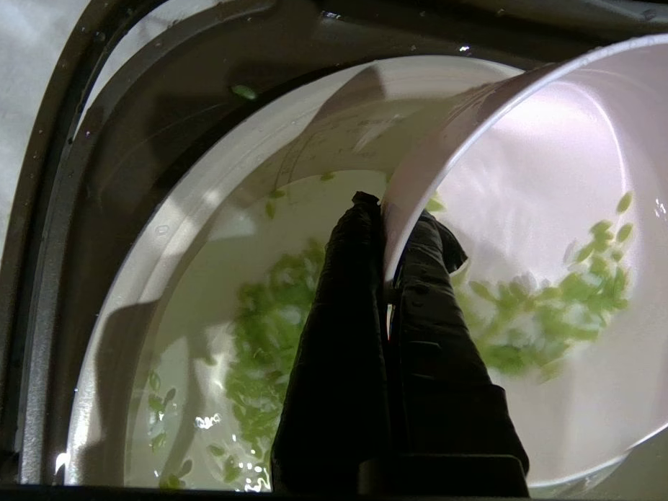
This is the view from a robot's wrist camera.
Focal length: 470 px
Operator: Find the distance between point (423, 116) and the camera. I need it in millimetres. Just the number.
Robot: 212
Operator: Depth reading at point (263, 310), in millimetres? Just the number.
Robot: 240
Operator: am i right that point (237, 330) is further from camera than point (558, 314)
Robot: Yes.
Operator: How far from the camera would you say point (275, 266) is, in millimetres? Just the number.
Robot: 245
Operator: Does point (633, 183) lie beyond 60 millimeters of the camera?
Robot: Yes.
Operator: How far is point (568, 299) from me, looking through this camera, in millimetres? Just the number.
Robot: 157
